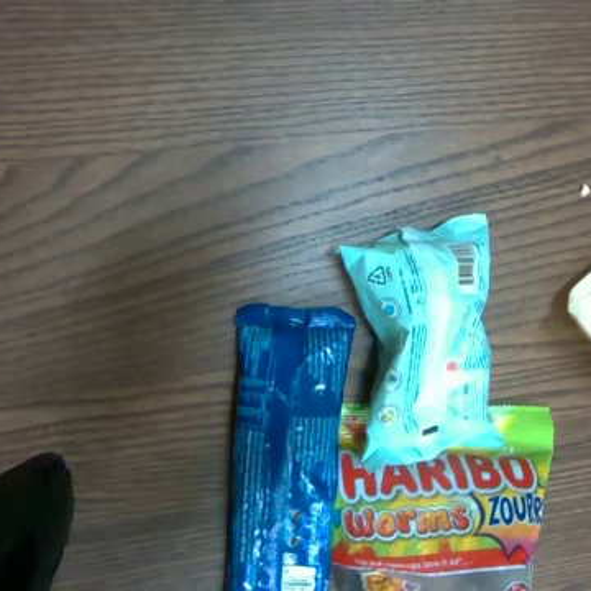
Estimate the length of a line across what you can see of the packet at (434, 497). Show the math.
Actual span ≈ 10.9 cm
Endpoints: (337, 497), (543, 499)
Span in pixels = √((543 − 337)² + (499 − 497)²) = 206 px
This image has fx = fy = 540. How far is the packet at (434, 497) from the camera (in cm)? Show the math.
Depth = focal length × actual span / span in pixels = 540 × 10.9 / 206 = 28.6 cm
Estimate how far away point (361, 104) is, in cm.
29.2
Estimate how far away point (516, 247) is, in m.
0.311
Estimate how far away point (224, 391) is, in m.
0.290
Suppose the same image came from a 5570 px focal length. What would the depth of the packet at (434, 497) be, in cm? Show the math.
Depth = focal length × actual span / span in pixels = 5570 × 10.9 / 206 = 294.7 cm
